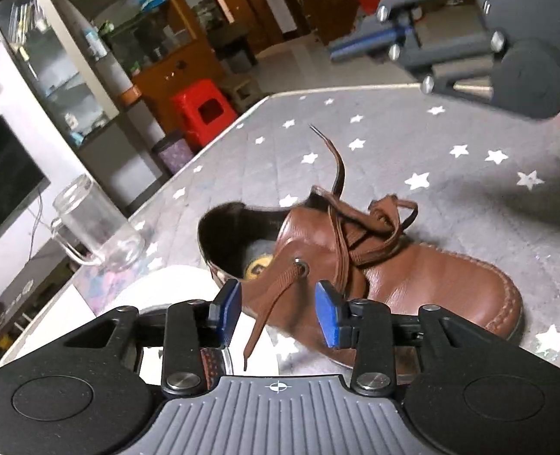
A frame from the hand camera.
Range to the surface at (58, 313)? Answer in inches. 16.1 inches
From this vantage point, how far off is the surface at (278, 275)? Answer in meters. 0.190 meters
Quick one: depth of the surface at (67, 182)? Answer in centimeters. 183.1 centimeters
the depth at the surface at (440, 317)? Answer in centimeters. 8.3 centimeters
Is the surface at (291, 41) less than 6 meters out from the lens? yes
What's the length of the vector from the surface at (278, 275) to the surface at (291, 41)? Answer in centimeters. 478.8 centimeters
